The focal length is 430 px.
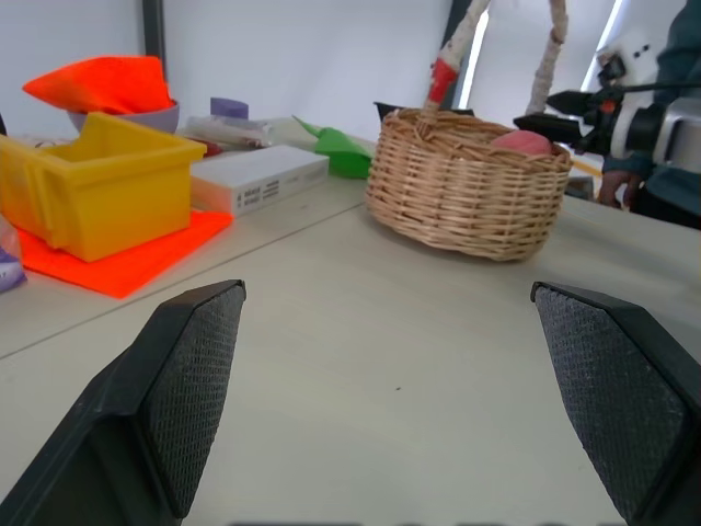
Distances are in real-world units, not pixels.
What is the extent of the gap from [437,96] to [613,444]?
0.37m

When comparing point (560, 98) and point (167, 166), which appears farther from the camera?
point (560, 98)

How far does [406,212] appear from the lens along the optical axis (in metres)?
0.40

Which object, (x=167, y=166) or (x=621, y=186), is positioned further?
(x=621, y=186)

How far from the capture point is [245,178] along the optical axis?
0.44 metres

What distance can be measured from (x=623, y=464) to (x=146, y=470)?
7.4 centimetres

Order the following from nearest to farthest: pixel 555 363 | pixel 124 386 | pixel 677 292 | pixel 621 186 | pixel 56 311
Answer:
pixel 124 386
pixel 555 363
pixel 56 311
pixel 677 292
pixel 621 186

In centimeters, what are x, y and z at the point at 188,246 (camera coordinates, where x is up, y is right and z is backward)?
(1.5, -13.3, -35.5)

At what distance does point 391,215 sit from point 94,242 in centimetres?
24.9

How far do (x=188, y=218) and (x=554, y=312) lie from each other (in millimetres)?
346

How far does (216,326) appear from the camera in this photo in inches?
3.37

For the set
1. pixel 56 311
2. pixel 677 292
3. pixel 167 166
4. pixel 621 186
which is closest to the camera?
pixel 56 311

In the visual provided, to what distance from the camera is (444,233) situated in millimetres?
390

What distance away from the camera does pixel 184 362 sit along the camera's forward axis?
7.0cm

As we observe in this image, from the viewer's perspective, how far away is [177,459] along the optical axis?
0.07 metres

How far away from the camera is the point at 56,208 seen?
0.954 ft

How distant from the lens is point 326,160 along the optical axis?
1.814ft

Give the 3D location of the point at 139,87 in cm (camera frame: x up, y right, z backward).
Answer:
(21.6, -25.6, -52.1)

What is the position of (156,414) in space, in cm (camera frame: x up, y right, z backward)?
(-2.1, -2.8, -6.1)

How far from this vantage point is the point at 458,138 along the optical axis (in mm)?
372

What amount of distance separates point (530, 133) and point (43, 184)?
43.6 centimetres

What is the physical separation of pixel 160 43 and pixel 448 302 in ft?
2.60
